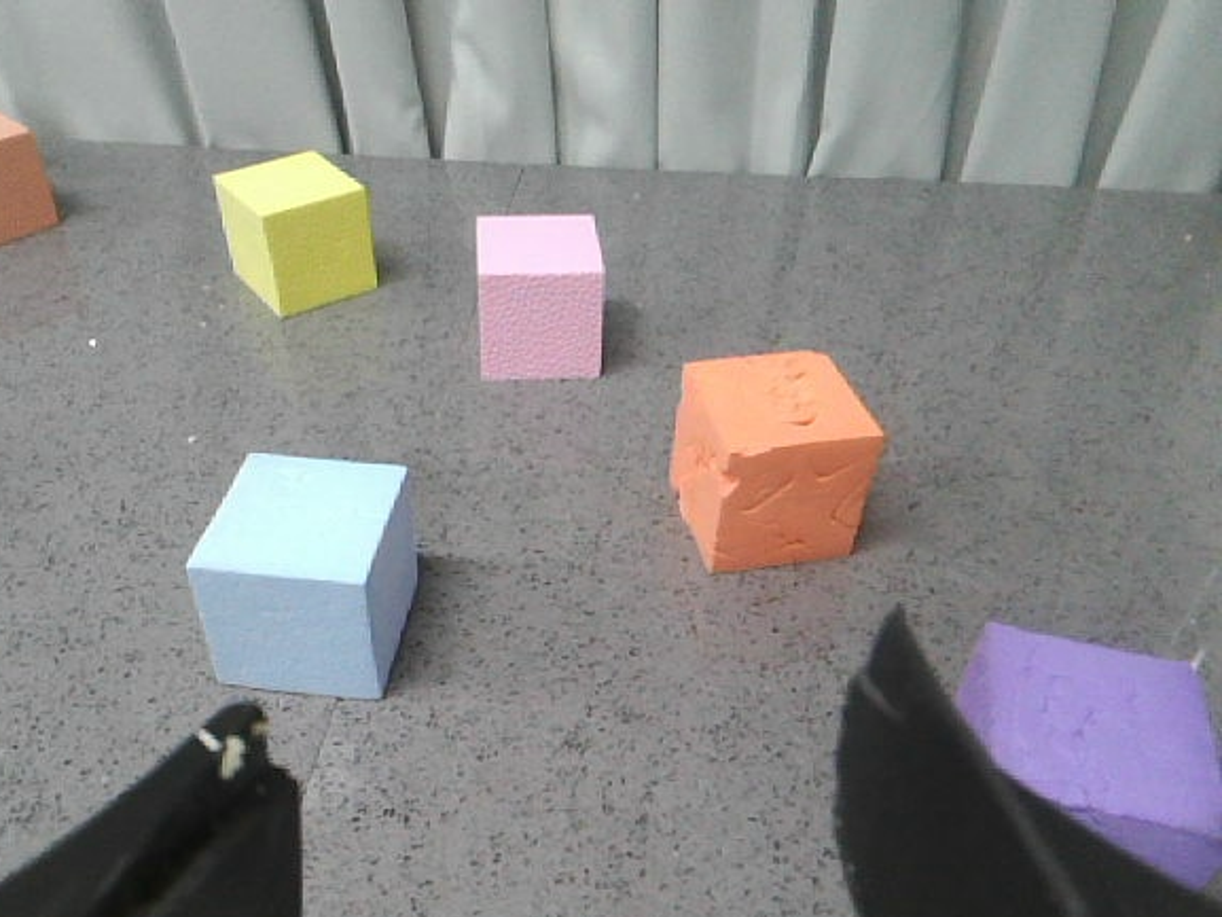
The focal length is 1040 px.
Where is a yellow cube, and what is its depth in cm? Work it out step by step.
Location: (297, 217)
Opposite edges: (282, 157), (319, 305)
Apparent span = sqrt((319 - 282)^2 + (305 - 157)^2) = 153 px
Real span ≈ 8.4 cm
Depth = focal length * real span / apparent span = 1040 * 8.4 / 153 = 57.1 cm
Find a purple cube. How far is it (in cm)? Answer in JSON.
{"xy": [1102, 729], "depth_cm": 28.5}
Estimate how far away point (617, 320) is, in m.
0.57
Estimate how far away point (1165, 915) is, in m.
0.07
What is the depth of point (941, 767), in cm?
9.3
